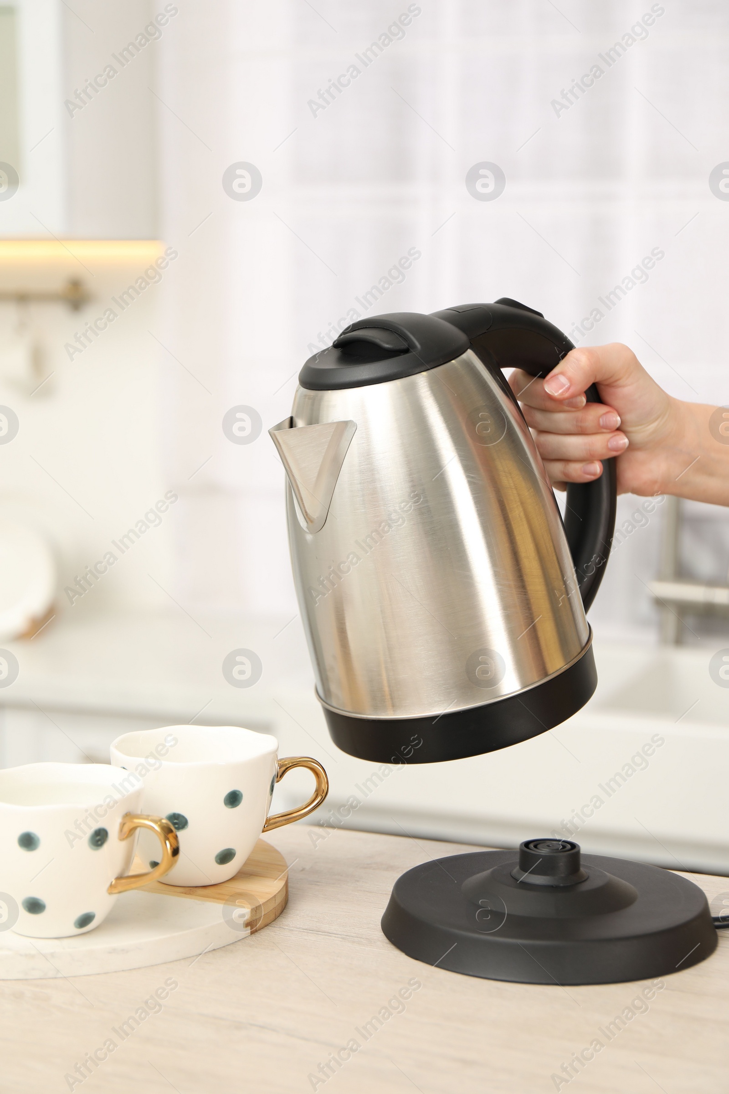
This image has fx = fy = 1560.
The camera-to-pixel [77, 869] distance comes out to 75.1 cm.
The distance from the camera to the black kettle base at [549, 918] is 75.9 cm.
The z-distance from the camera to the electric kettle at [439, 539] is 76.0 cm.
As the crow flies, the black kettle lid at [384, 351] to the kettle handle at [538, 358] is 11.9 cm.
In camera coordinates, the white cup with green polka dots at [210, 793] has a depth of 80.3 cm.
